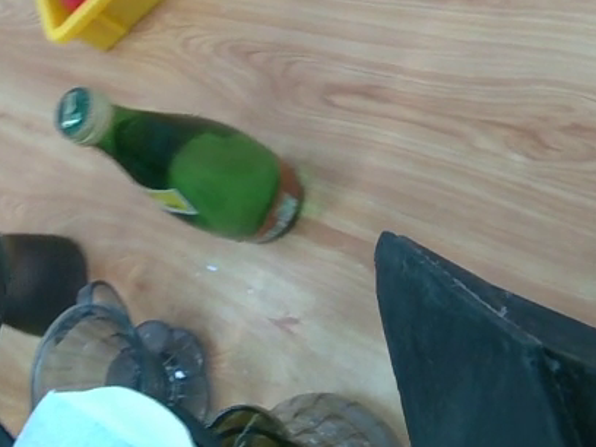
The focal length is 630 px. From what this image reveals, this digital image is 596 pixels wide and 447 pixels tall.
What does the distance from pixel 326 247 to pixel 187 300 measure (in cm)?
11.7

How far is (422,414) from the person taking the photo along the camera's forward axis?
0.420ft

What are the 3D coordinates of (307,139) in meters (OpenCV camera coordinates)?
(0.005, -0.060, 0.448)

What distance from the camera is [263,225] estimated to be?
0.406 metres

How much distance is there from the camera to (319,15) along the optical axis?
1.529 feet

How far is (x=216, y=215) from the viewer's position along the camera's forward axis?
14.62 inches

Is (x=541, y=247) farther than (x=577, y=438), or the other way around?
(x=541, y=247)

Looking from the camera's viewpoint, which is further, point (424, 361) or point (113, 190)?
point (113, 190)

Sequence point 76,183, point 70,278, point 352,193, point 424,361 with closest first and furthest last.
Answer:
point 424,361 < point 352,193 < point 70,278 < point 76,183

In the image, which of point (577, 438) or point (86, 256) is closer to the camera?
point (577, 438)

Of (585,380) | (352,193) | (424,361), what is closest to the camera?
(585,380)

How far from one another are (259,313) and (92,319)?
0.113 meters

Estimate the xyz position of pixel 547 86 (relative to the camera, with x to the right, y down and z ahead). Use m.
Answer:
(0.139, -0.079, 0.379)

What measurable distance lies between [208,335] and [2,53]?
45.0 cm

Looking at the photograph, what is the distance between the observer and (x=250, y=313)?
1.438ft

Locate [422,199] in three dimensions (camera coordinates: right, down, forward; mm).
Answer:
(73, -16, 398)

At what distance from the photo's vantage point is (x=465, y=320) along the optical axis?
0.352ft

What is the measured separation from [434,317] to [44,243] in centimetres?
44.8

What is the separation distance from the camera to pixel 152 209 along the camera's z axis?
1.650 ft

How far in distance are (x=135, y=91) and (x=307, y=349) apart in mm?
283

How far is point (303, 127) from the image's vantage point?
0.452m

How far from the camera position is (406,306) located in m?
0.134

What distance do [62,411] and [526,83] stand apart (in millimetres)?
308
